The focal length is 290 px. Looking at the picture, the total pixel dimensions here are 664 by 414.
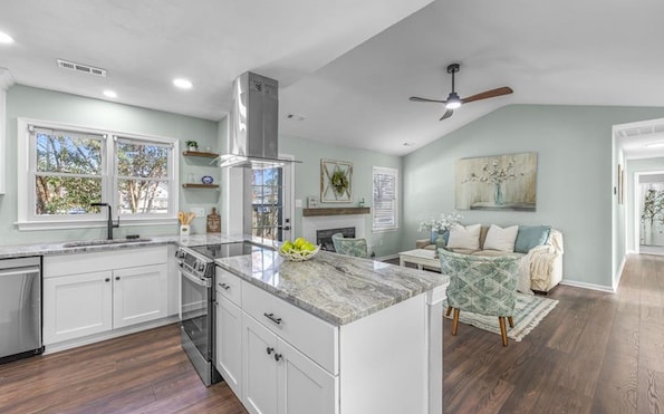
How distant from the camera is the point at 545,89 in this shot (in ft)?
13.3

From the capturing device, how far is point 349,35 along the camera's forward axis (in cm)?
192

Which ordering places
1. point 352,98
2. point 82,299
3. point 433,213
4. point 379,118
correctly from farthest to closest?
point 433,213 > point 379,118 > point 352,98 > point 82,299

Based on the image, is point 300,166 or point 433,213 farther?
point 433,213

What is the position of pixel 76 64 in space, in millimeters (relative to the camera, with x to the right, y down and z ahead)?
(-2009, -1123, 2235)

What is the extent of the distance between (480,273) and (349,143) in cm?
363

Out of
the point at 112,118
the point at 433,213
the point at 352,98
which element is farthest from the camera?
the point at 433,213

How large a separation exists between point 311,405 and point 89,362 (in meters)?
2.26

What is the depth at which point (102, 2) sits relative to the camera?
1582mm

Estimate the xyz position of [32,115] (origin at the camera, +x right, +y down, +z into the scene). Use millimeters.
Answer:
(-2818, -862, 2668)

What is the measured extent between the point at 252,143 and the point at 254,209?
2037mm

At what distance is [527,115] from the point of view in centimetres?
496

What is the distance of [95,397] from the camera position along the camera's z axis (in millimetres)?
1874

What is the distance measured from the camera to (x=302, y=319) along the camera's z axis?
1.17m

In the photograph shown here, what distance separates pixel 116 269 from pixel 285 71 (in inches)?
92.5

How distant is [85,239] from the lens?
2.92 meters

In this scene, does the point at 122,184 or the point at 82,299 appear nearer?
the point at 82,299

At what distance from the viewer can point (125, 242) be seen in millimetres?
2788

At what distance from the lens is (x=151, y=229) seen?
3280mm

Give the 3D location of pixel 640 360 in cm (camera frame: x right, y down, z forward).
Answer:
(248, 124, 235)

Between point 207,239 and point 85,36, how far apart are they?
192cm

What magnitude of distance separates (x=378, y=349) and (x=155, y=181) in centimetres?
325
